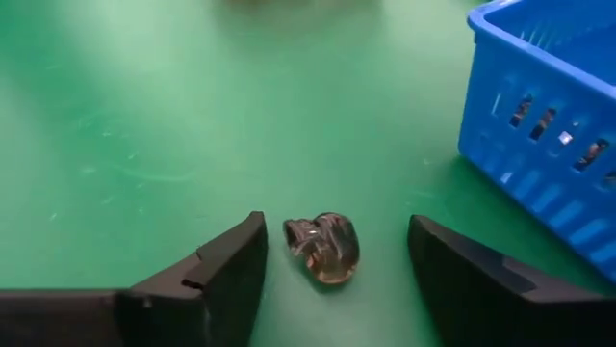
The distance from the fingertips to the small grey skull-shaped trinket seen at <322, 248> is 0.014 m.
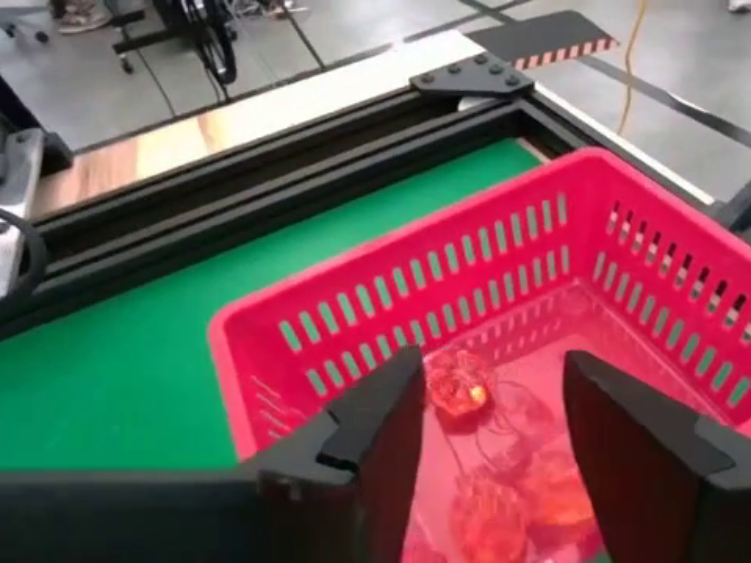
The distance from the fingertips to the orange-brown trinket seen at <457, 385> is 0.087 m.
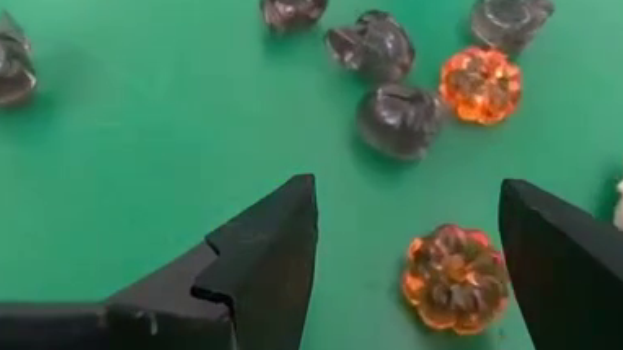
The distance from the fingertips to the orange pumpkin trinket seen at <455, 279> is 0.020 m.
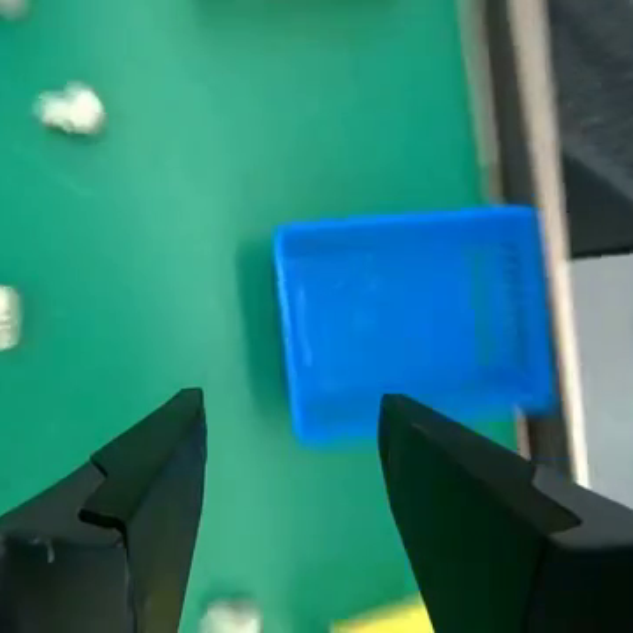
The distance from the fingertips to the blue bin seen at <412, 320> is 0.262 m.
